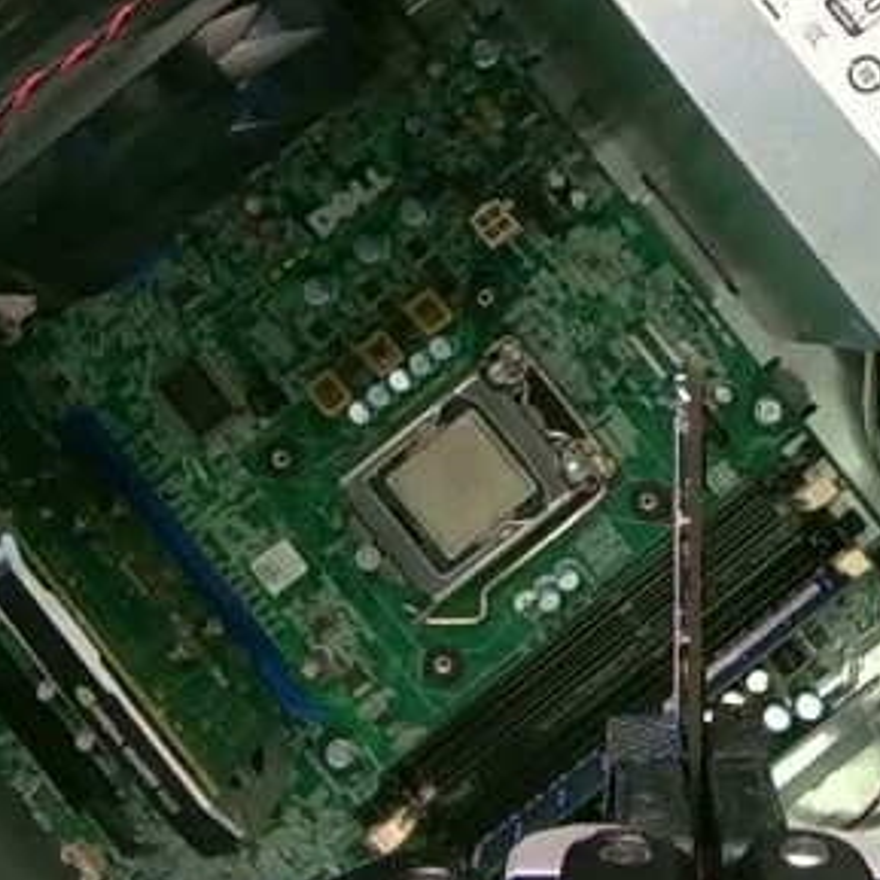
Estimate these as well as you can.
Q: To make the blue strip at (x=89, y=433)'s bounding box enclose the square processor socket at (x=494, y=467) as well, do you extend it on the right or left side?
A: right
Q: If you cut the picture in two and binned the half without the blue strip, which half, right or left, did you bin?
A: right
